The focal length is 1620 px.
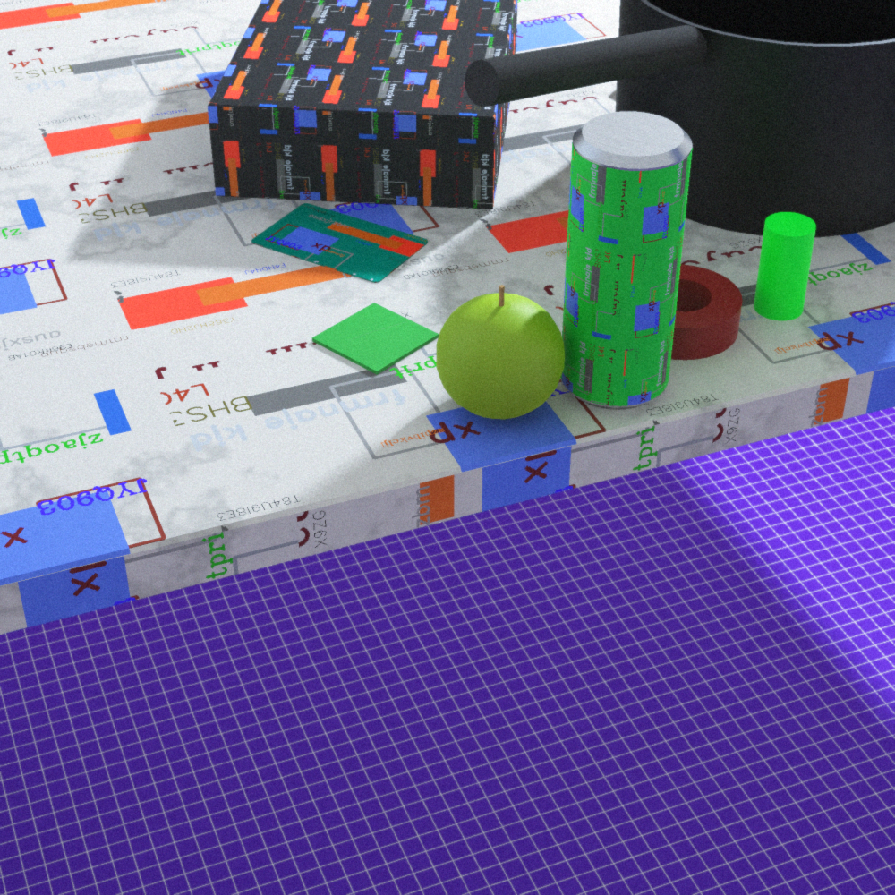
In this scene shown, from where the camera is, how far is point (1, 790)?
1.588 meters

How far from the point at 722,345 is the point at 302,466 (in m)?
0.227

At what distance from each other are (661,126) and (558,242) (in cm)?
19.1

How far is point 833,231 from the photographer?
912 mm

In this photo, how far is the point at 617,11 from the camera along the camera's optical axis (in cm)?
118.1

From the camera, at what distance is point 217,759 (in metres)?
1.621

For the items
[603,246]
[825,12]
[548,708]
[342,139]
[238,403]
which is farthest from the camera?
[548,708]

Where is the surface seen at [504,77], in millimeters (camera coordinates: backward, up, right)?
(-751, 172, 26)

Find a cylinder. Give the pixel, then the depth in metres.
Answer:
[784,266], 0.823 metres

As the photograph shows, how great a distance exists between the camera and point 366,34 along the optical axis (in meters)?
0.997

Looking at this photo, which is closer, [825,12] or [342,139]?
[342,139]

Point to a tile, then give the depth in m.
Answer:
(375, 337), 0.825 m

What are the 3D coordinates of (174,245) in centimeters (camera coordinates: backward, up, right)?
(-90.4, 11.3, -15.2)

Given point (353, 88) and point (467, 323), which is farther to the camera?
point (353, 88)

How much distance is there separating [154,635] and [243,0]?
0.799 meters

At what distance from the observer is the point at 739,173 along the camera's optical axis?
0.896 metres

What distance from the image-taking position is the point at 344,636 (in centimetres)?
176.4

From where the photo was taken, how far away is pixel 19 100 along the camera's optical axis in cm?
105.6

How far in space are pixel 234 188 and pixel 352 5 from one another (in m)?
0.170
